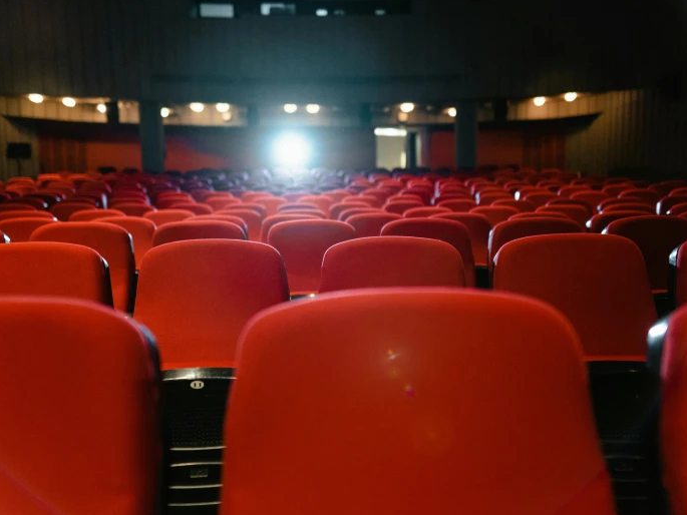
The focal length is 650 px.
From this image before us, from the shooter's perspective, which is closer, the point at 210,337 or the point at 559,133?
the point at 210,337

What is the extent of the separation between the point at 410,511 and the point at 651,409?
521 millimetres

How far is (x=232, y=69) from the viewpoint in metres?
20.4

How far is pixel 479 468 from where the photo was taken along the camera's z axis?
42.0 inches

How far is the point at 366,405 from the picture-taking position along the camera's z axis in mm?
1066

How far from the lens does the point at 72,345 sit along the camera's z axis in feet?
3.85

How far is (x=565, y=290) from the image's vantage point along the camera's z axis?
2580 millimetres

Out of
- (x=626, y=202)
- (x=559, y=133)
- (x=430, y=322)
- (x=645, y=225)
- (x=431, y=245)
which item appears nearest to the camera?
(x=430, y=322)

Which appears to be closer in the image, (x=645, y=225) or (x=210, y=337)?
(x=210, y=337)

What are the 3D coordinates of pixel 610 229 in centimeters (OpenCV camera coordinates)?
(156, -16, 377)

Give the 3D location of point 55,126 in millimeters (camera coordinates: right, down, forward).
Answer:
(-10037, -4564, 22507)

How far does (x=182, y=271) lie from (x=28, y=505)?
158 centimetres

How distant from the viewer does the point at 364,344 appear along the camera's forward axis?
1.07m

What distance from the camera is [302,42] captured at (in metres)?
20.6

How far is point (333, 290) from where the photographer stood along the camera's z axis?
2.42 meters

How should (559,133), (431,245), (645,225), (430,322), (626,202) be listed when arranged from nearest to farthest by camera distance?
1. (430,322)
2. (431,245)
3. (645,225)
4. (626,202)
5. (559,133)

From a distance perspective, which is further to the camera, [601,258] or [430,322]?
[601,258]

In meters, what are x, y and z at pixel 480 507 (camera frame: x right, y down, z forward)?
(0.23, 0.41, 1.07)

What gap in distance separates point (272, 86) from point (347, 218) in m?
16.8

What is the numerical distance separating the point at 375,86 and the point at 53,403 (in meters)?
20.3

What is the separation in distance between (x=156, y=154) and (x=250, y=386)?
66.7 ft

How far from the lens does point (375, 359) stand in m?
1.07

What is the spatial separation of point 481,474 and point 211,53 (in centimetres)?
2070
